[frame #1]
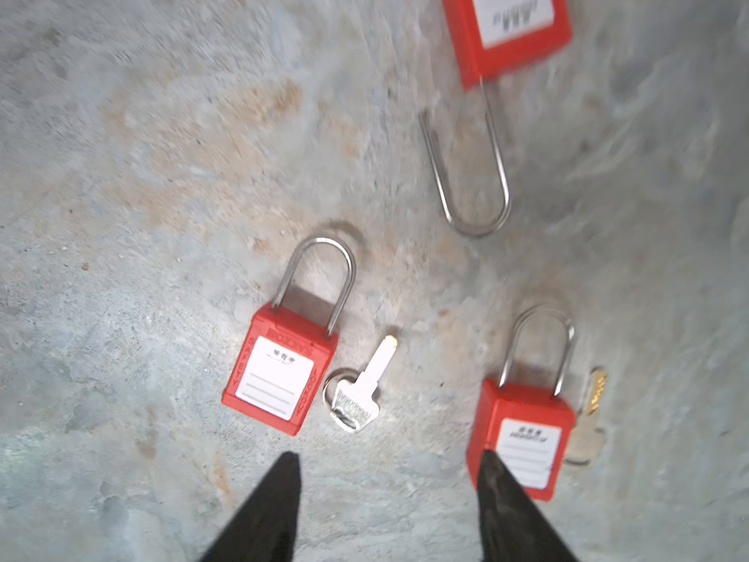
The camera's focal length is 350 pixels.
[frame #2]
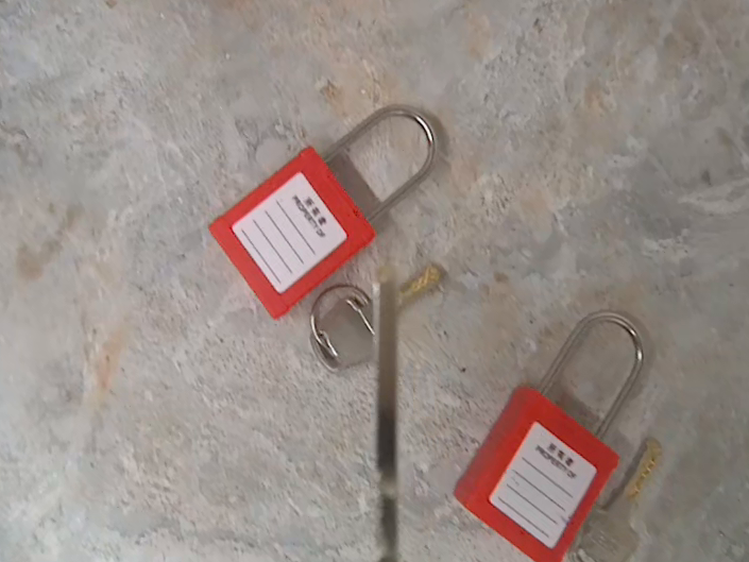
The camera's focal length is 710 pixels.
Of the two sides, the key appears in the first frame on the right.
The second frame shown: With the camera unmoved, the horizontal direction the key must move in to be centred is left.
